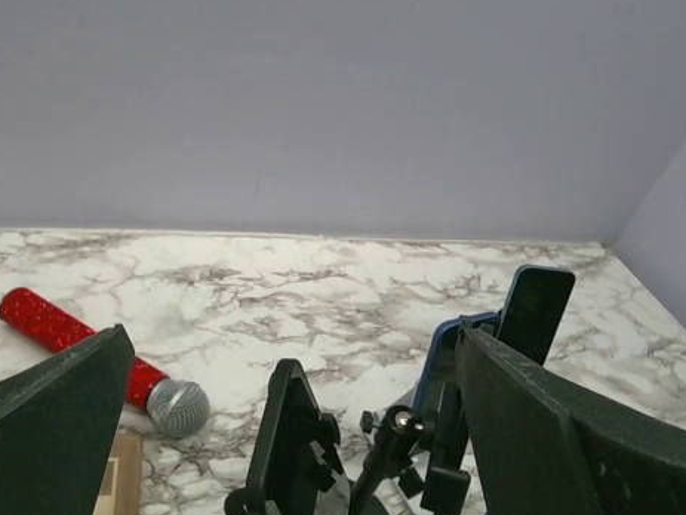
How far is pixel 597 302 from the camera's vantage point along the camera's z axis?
35.07 inches

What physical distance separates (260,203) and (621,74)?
20.79 inches

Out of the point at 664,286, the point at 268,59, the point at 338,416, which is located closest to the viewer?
the point at 338,416

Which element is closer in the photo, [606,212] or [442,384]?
[442,384]

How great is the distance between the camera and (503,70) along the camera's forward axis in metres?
0.754

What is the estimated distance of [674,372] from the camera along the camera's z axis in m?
0.808

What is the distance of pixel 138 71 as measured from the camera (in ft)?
2.015

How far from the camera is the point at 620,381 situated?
76.1cm

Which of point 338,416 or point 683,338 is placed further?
point 683,338

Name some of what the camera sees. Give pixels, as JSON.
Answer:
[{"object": "red microphone", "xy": [76, 338]}]

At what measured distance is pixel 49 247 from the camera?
26.16 inches

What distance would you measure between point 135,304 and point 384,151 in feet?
1.228

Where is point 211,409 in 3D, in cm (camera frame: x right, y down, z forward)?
(-12.8, 14.8, 55.5)

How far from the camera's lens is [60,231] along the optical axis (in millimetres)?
689

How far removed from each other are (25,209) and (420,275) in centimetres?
51.3

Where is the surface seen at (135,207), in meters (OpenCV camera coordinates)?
(-0.260, -0.062, 0.717)

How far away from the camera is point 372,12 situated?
0.652 metres

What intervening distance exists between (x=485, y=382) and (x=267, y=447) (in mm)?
125
